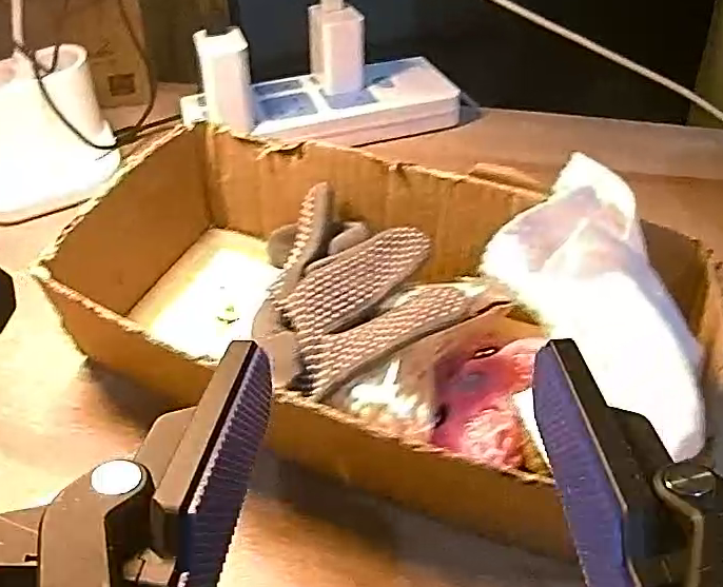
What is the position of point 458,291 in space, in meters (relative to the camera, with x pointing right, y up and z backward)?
(0.036, 0.001, -0.237)

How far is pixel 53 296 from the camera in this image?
0.816ft

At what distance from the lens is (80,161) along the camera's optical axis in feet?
1.314

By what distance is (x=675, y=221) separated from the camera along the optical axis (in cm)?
36.0

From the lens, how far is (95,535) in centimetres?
7.1

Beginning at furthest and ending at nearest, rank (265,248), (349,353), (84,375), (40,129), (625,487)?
(40,129) > (265,248) > (84,375) > (349,353) > (625,487)

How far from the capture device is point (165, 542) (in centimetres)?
7.7

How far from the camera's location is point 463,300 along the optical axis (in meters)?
0.231

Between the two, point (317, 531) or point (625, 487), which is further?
point (317, 531)

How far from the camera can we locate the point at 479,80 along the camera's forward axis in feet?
2.596

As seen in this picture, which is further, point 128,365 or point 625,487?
point 128,365

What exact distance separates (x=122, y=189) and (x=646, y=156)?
13.41 inches

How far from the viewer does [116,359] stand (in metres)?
0.266

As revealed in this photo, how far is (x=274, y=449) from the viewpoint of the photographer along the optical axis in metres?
0.253

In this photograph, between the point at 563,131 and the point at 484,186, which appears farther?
the point at 563,131

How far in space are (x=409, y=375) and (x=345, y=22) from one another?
0.271m

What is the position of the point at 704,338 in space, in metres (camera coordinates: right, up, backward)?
(0.130, -0.022, -0.224)

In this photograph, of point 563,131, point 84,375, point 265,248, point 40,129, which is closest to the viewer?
point 84,375

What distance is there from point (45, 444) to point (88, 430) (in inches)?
0.84

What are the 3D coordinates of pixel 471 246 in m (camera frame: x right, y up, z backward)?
(0.050, 0.021, -0.293)

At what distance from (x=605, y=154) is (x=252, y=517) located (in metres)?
0.329

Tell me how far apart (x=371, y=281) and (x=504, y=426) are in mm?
79

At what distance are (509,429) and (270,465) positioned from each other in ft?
0.319
